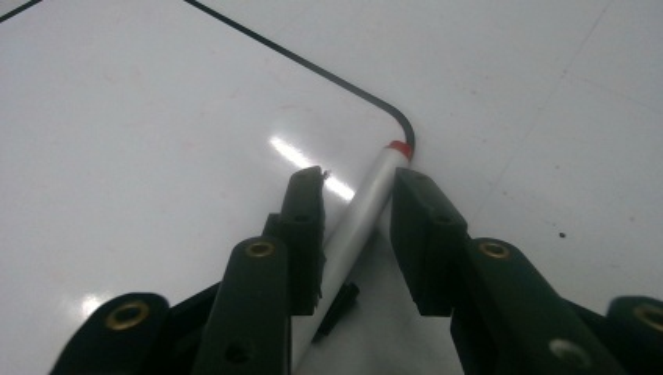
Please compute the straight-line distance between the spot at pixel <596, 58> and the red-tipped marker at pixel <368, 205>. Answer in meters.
about 0.136 meters
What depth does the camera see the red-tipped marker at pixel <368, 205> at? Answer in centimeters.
about 10.1 centimeters
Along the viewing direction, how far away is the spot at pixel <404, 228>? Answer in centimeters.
about 8.6 centimeters
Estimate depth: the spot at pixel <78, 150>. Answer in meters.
about 0.129 meters
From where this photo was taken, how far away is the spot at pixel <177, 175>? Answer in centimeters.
about 12.3 centimeters
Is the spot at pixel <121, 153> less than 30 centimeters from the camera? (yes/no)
yes
